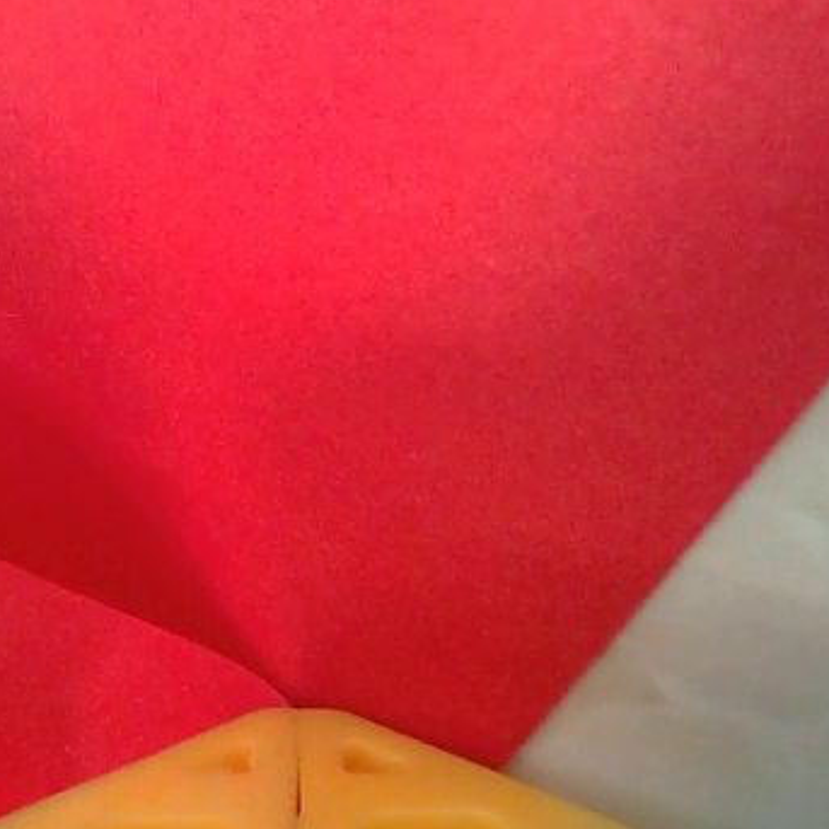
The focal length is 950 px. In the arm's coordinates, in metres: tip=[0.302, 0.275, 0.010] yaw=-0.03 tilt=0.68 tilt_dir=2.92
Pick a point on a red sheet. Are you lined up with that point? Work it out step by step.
Red sheet: pixel (327, 223)
Spot straight below the gripper: (307, 753)
Offset right in the image ≈ 0.004 m
Offset up in the image ≈ 0.053 m
Image right, in the arm's axes = (cos(yaw), sin(yaw)) = (cos(-0.03), sin(-0.03)) = (1.000, -0.030)
Image up, in the arm's axes = (-sin(yaw), cos(yaw)) = (0.030, 1.000)
Move = offset right × image right + offset up × image up = 0.004 × (1.000, -0.030) + 0.053 × (0.030, 1.000) = (0.006, 0.053) m
Goal = tip + move = (0.302, 0.275) + (0.006, 0.053) = (0.308, 0.328) m
Distance to move = √(0.006² + 0.053²) = 0.053 m
Lined up (within 0.02 m)? 0.053 ≥ 0.02, so no
